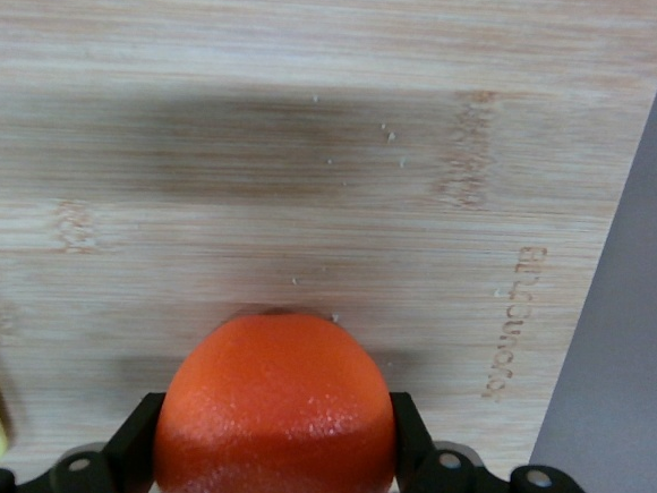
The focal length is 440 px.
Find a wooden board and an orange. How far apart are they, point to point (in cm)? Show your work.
Wooden board: pixel (386, 151), depth ≈ 13.3 cm
Orange: pixel (275, 418), depth ≈ 11.3 cm
Offset across the image ≈ 8.0 cm
Depth offset = 13.3 − 11.3 = 2.0 cm
Distance = √(offset across the image² + depth offset²) = √(8.0² + 2.0²) = 8.2 cm
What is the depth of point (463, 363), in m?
0.168
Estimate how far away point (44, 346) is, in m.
0.152
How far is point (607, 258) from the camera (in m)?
0.164
